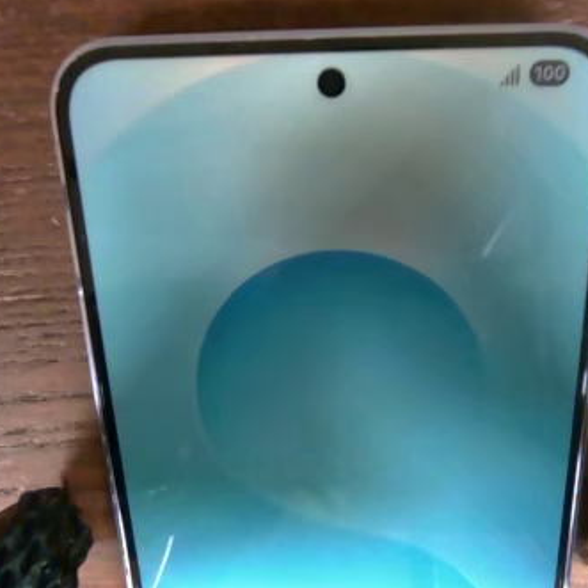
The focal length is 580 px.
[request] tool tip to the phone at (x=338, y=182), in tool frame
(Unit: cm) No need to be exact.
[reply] left 0 cm, then up 5 cm, then forward 1 cm
